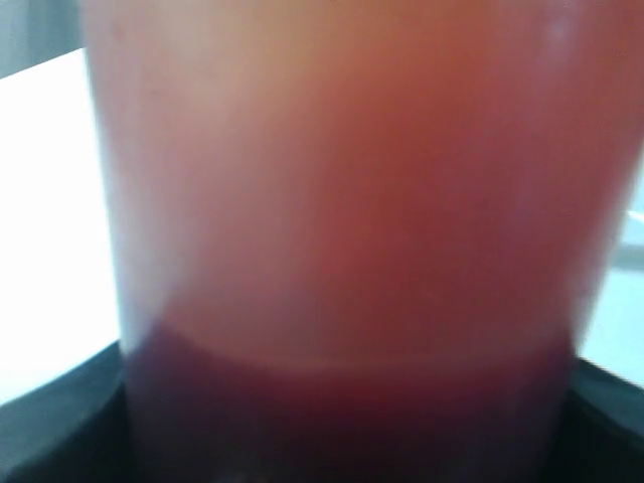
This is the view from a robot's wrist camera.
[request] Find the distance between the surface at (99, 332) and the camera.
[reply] 22 centimeters
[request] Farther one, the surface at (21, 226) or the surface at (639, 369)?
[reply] the surface at (21, 226)
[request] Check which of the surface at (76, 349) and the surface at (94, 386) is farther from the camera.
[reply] the surface at (76, 349)
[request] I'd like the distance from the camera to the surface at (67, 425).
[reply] 7 centimeters
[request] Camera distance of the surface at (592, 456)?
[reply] 7 centimeters
